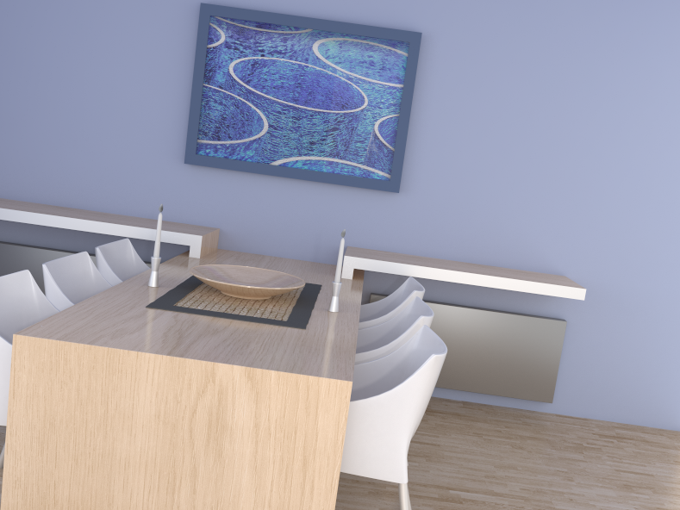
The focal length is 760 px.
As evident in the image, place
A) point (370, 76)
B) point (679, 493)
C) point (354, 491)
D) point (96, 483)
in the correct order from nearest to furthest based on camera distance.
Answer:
1. point (96, 483)
2. point (354, 491)
3. point (679, 493)
4. point (370, 76)

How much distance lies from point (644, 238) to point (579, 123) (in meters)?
0.77

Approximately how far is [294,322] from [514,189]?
2072mm

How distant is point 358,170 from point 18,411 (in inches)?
101

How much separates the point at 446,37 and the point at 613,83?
986 mm

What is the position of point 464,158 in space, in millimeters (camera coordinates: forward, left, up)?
(4429, -725, 561)

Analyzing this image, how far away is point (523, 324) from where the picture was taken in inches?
175

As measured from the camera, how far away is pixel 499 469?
359cm

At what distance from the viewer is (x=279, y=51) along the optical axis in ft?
14.2

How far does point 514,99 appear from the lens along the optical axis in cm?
438

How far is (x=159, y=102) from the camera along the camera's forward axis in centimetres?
447

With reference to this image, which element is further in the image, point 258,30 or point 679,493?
point 258,30

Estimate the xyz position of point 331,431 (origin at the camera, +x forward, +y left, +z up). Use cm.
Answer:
(224, 3, -52)

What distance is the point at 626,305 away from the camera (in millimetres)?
4491

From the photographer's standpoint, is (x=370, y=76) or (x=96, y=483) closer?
(x=96, y=483)

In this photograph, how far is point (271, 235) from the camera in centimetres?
454

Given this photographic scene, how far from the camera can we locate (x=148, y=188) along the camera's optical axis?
14.9 feet

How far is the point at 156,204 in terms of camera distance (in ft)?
14.9

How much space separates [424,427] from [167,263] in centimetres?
159

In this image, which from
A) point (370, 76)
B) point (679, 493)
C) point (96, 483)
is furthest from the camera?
point (370, 76)

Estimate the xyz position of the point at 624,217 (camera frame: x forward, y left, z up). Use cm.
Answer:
(443, -166, 22)

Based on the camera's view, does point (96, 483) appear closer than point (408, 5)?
Yes

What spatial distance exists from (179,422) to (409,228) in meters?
2.49
